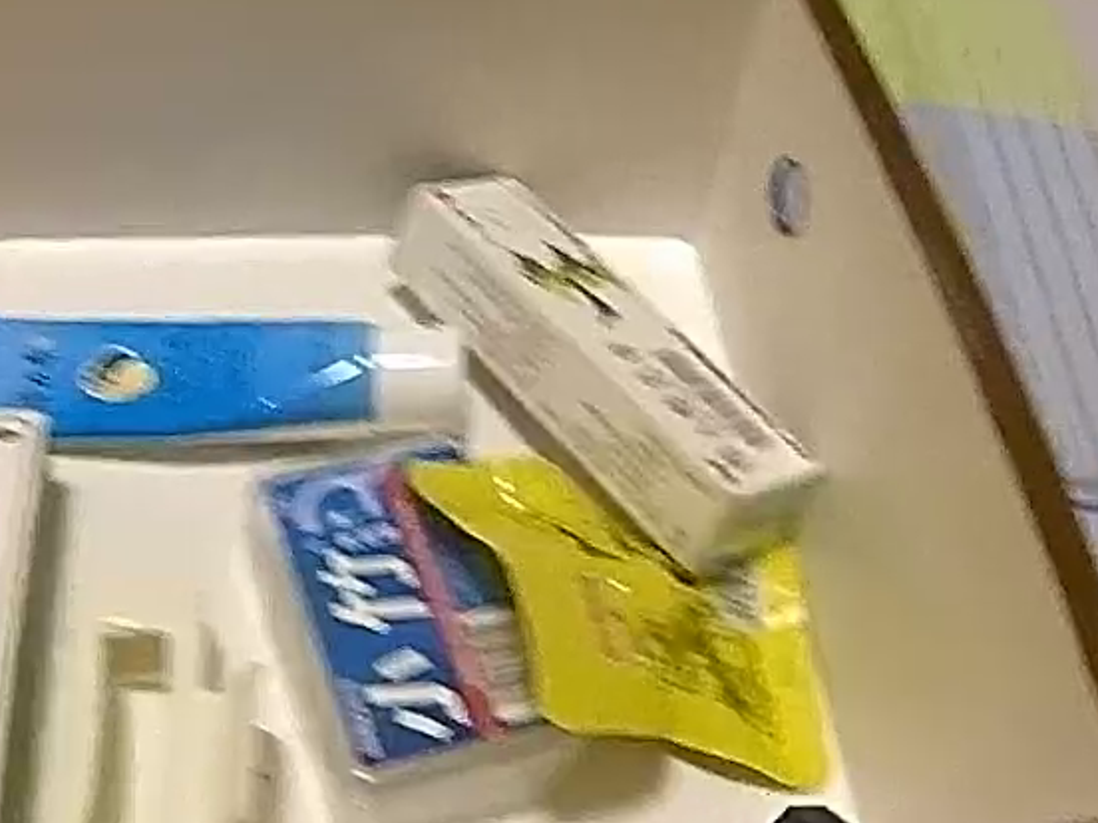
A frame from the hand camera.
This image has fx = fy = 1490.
Is the long white carton located at x=599, y=368 narrow enough for fingers limited to a 100 millimeters opening?
=> Yes.
For the yellow sachet located at x=649, y=627 to end up at the blue pack located at x=390, y=637, does it shift right or left?
=> left
What displacement of the blue pack located at x=390, y=637, in camera-frame left/right, up/down and forward/back, would make it coincide with the long white carton located at x=599, y=368? In mm, please.
=> right by 51, up by 60, forward by 38
Is the blue tube located at x=172, y=378 sitting left or right of the yellow sachet located at x=649, y=627 in the photo?
=> left
